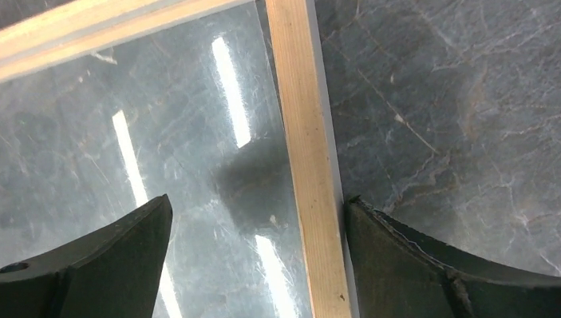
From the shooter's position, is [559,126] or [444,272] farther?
[559,126]

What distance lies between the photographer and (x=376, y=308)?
0.355ft

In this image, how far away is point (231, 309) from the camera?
17.8 centimetres

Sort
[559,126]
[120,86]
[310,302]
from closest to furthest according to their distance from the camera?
[559,126] < [310,302] < [120,86]

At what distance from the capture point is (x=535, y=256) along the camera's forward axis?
13.7 cm

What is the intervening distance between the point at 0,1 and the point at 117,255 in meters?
0.216

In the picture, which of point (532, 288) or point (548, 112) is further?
point (548, 112)

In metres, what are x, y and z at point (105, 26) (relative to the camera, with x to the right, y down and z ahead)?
(-0.097, -0.073, 0.185)

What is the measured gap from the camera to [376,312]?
0.108 metres

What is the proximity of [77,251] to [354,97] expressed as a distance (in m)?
0.118

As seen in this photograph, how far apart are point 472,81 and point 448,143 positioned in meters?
0.025

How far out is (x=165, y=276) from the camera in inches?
7.41

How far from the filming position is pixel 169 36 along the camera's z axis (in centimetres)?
17.4

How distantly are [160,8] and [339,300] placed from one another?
164mm

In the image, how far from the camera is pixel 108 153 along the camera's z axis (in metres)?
0.192

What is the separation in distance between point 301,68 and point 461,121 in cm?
6.8

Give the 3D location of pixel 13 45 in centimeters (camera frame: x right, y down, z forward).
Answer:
(-16.9, -7.1, 20.6)

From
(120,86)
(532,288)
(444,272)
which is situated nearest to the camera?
(532,288)

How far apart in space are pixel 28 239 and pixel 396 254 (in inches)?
9.35

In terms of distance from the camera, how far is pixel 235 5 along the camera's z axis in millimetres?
162

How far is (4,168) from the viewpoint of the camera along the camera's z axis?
21.9 centimetres

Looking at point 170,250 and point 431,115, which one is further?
point 170,250

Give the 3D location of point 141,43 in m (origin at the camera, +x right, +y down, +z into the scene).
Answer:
(-0.074, -0.061, 0.179)
